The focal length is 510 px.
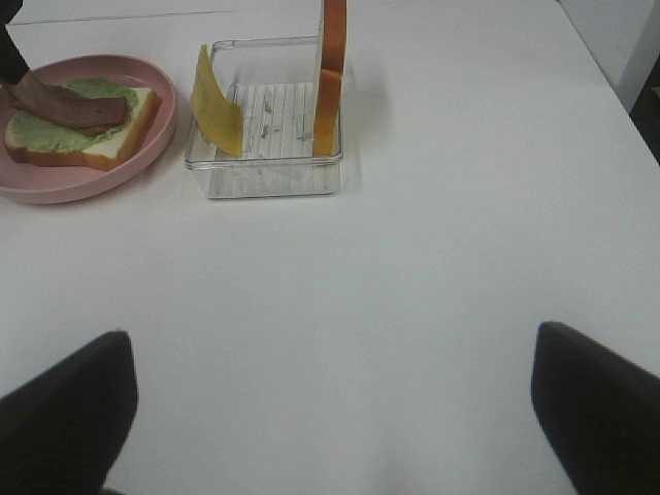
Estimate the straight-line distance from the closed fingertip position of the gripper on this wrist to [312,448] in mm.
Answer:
227

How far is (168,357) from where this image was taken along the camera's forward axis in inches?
14.48

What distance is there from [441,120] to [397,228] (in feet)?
0.482

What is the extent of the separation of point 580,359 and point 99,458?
0.096 meters

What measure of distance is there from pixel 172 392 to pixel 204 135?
22.9 cm

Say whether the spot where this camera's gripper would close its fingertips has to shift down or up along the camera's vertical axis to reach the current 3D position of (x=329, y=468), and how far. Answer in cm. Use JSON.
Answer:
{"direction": "down", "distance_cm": 11.3}

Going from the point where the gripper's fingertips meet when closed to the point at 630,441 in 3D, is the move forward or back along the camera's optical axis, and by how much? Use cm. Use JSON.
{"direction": "back", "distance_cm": 3.3}

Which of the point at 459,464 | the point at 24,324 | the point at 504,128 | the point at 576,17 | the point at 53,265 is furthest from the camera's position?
the point at 576,17

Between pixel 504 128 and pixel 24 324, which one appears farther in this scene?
pixel 504 128

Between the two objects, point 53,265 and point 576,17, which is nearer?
point 53,265

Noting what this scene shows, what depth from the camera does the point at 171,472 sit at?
31.8 cm

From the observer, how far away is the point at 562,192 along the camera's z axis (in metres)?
0.444

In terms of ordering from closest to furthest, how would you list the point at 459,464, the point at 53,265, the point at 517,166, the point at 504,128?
the point at 459,464 < the point at 53,265 < the point at 517,166 < the point at 504,128

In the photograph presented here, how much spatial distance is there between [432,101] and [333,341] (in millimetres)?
289

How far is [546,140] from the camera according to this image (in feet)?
1.592

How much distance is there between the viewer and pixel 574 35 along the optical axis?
591 mm

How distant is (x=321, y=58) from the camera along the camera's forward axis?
0.400 metres

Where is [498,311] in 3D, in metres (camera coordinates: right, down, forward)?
(0.122, 0.060, 0.375)

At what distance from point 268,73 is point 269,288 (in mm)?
274

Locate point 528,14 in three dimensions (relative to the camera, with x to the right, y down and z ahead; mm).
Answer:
(237, -257, 624)

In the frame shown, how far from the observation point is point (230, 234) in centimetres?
43.8

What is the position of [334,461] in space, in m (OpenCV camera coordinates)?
(0.003, 0.141, 0.316)

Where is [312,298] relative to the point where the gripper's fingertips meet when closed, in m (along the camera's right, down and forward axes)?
(-0.013, 0.021, 0.271)

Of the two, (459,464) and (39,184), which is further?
(39,184)

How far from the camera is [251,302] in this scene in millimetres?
393

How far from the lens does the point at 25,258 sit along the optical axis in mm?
435

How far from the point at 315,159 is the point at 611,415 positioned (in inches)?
13.85
